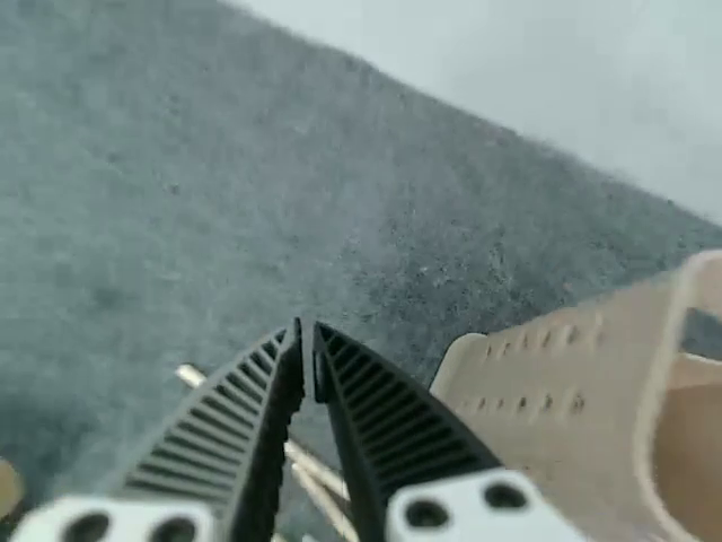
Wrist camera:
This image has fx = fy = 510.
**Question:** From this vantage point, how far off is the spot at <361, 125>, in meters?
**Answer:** 0.296 meters.

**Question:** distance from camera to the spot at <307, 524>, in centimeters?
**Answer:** 22.9 centimeters.

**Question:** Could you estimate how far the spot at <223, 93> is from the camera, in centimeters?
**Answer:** 27.9 centimeters.

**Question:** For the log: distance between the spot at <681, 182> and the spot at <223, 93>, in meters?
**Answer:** 0.276 meters.

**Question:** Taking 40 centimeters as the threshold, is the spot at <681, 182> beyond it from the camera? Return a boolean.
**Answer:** False

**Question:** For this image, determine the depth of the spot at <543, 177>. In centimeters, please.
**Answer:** 31.2 centimeters.

